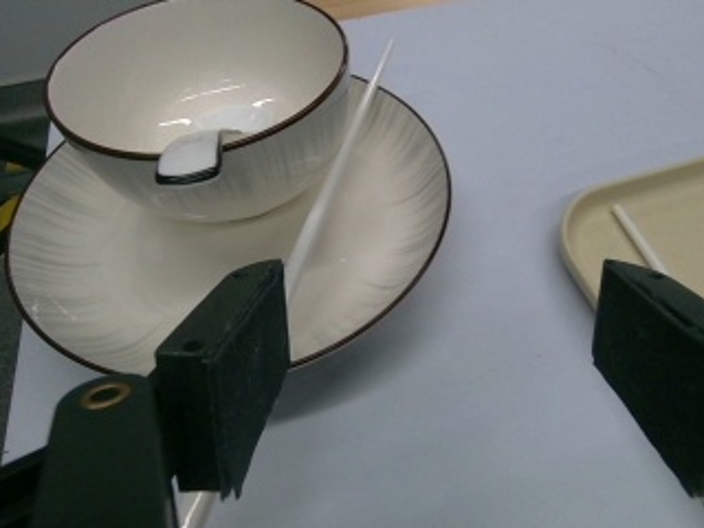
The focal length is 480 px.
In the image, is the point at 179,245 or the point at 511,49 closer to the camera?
the point at 179,245

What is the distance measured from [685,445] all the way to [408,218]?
0.154 m

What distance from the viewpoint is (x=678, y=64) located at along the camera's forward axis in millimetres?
291

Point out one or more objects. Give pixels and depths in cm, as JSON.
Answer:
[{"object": "white dark-rimmed bowl", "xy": [199, 82], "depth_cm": 23.3}, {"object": "cream ribbed plate", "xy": [399, 210], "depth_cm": 22.0}]

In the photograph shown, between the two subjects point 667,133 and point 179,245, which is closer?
point 179,245

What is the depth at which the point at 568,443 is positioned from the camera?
0.164 meters

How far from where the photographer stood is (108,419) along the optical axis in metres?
0.063

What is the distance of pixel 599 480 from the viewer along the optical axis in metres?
0.156

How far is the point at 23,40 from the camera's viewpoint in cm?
113.9

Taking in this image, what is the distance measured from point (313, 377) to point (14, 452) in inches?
4.30

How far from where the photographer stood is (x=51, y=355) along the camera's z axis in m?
0.205

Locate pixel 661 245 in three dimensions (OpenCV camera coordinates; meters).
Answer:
(0.142, -0.009, 0.207)

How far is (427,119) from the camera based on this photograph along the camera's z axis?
0.895 feet

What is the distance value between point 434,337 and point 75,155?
186 millimetres

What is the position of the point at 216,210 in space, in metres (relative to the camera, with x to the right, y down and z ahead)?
(-0.051, -0.020, 0.185)

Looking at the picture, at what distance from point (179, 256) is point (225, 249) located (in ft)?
0.067

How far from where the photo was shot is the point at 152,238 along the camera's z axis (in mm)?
227

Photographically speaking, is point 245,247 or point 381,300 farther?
point 245,247
